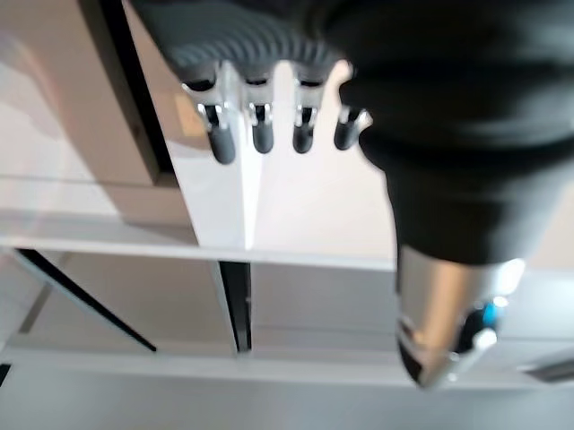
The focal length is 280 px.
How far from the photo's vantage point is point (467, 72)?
44mm

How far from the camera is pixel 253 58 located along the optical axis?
77 millimetres

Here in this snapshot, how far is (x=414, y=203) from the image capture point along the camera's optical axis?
64mm

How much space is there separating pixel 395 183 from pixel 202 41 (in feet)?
0.196

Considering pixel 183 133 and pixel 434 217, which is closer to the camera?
pixel 434 217

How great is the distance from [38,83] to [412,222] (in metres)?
0.190

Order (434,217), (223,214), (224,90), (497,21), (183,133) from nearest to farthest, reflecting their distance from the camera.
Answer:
(497,21)
(434,217)
(224,90)
(183,133)
(223,214)

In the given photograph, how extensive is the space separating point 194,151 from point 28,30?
85 mm

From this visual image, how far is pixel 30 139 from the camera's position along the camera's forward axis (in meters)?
0.170

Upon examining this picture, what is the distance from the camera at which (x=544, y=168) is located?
0.051m

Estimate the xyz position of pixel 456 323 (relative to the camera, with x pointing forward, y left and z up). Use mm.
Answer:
(78, -45, -26)

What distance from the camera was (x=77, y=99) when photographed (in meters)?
0.150

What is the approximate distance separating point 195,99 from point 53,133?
0.390 feet

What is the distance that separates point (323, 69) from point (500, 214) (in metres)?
0.073

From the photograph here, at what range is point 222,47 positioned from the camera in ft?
0.239

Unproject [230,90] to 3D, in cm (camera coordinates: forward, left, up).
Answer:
(11.9, 2.7, 5.9)

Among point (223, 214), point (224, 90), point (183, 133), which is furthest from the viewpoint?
point (223, 214)

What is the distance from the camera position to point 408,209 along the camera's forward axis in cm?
6.6

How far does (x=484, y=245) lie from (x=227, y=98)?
10.7 centimetres

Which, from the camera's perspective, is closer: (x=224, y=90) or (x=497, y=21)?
(x=497, y=21)

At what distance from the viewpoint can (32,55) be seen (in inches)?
5.16

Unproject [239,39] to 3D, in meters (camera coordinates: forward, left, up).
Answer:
(0.069, 0.013, 0.047)

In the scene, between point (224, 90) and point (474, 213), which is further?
point (224, 90)
